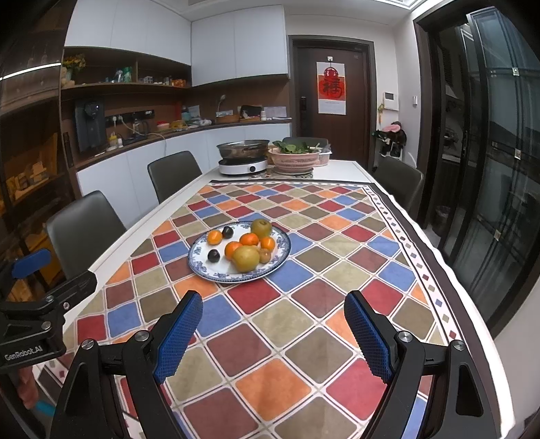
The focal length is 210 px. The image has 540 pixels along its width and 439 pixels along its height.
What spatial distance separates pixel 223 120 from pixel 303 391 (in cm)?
238.1

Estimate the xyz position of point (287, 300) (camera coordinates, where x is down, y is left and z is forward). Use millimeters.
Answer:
(128, -27, 319)

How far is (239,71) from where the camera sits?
172.5 cm

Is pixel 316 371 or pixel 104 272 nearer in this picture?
pixel 316 371

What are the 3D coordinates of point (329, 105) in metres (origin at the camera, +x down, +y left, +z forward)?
(-1.351, -0.693, 2.177)

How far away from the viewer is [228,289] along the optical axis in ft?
1.14

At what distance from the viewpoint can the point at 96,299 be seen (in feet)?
1.01

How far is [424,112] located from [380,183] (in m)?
1.27

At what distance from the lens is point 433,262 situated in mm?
359

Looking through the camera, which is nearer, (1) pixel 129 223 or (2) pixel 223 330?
(2) pixel 223 330

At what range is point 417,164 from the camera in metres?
1.60

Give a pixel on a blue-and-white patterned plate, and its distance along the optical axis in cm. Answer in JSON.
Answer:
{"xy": [236, 277], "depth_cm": 35.8}

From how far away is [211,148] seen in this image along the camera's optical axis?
2116mm

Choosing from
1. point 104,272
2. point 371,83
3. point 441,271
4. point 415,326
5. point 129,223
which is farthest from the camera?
point 371,83

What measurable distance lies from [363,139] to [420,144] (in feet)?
2.78

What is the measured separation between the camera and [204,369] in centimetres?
21.1

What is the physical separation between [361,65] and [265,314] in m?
2.76

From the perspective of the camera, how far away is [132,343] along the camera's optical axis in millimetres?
61
